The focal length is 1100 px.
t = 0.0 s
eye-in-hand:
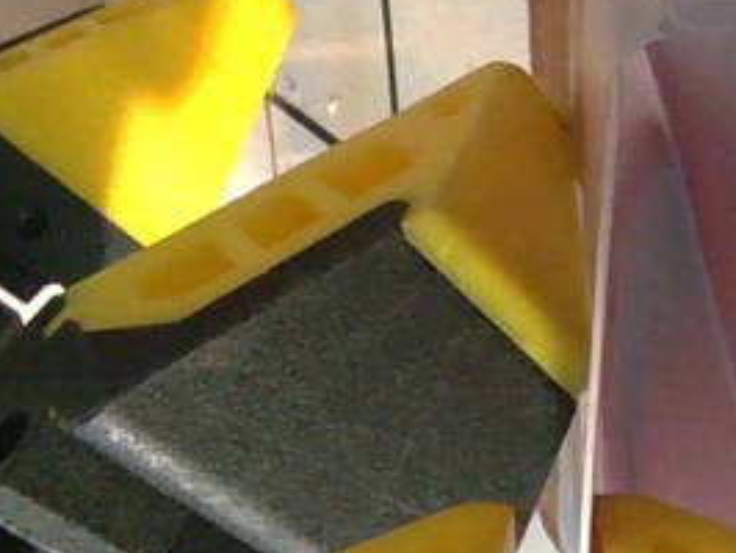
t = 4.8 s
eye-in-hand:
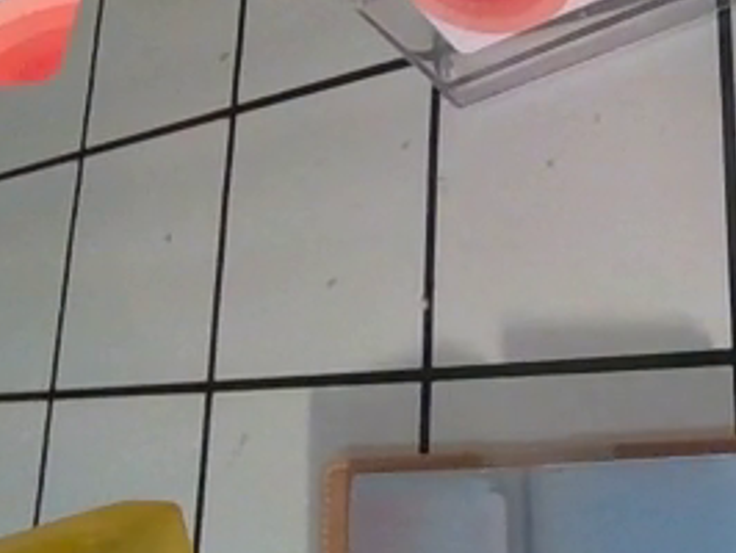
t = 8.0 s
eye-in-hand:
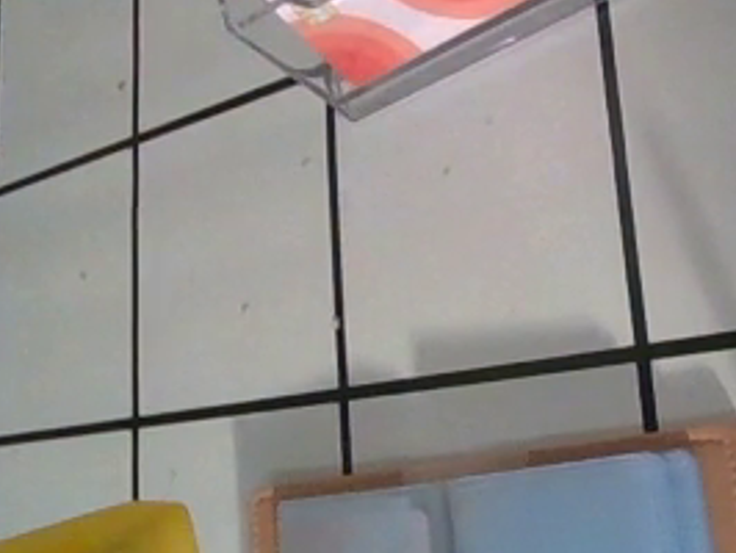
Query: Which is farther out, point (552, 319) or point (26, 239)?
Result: Point (26, 239)
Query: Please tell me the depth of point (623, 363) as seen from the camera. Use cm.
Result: 25.9 centimetres
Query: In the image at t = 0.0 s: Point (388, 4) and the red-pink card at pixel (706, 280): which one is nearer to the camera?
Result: The red-pink card at pixel (706, 280)
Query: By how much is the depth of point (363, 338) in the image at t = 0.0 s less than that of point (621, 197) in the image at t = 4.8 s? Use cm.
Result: 17.1 centimetres
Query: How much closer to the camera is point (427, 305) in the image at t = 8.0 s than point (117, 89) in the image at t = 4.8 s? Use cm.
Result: 16.4 centimetres
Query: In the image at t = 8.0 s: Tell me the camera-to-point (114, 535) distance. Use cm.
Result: 8.8 centimetres
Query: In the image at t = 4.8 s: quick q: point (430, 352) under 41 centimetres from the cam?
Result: Yes
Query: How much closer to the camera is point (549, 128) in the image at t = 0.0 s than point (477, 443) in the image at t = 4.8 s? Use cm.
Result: 17.0 centimetres
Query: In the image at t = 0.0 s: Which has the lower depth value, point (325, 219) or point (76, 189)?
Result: Point (325, 219)
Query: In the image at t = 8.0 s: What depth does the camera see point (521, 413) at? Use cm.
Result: 28.0 centimetres
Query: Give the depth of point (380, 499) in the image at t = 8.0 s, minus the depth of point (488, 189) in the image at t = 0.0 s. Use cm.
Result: 18.0 centimetres
